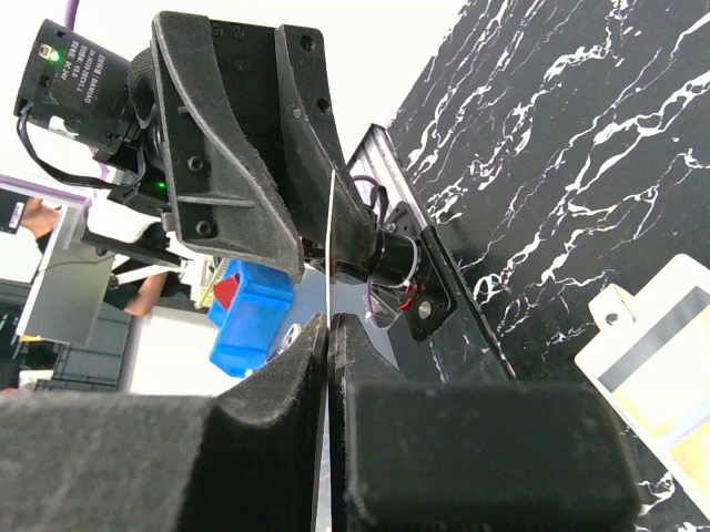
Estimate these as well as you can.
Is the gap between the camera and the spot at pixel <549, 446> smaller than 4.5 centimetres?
yes
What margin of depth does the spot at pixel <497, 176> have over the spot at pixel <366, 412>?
It's 41.3 centimetres deeper.
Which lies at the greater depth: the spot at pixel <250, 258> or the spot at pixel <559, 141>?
Probably the spot at pixel <559, 141>.
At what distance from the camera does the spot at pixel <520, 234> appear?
Maybe 40.7 centimetres.
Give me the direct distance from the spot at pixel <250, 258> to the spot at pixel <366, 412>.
I'd say 15.4 centimetres.
